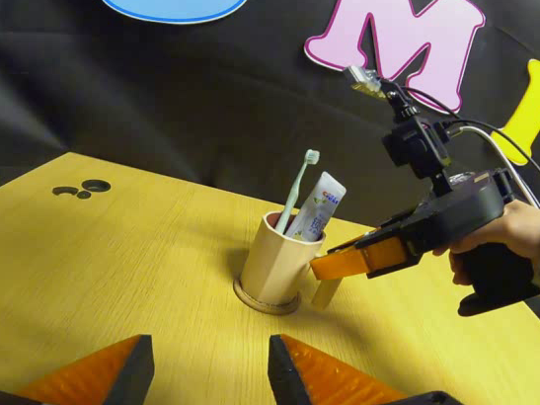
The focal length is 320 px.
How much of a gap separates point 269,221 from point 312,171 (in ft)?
0.973

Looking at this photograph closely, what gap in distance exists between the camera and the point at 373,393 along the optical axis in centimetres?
9.7

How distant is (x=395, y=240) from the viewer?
24.2cm

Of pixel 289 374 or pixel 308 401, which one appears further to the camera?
pixel 289 374

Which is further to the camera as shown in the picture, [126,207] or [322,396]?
[126,207]

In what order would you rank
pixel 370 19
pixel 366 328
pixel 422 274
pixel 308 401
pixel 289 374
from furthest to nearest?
pixel 422 274 → pixel 370 19 → pixel 366 328 → pixel 289 374 → pixel 308 401

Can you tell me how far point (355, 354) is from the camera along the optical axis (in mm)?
314

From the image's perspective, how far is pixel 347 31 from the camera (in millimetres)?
472

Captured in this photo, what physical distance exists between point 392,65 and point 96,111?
0.573 metres

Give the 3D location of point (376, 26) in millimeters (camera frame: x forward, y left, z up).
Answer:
(466, -207, 354)

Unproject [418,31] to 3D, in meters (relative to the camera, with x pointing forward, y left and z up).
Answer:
(0.470, -0.298, 0.360)

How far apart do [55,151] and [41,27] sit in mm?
305

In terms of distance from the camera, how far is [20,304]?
22.2cm

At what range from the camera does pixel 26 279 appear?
0.837ft

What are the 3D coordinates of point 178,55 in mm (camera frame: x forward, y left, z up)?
(482, 151, 293)

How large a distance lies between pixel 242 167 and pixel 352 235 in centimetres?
27.2

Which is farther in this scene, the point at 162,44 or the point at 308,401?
the point at 162,44

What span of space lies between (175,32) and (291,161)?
0.352m

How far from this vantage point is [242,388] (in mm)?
235

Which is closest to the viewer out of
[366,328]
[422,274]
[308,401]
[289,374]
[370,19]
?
[308,401]

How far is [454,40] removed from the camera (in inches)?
18.84

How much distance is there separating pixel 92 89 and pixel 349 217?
0.615m

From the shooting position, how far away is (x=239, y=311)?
1.102 feet
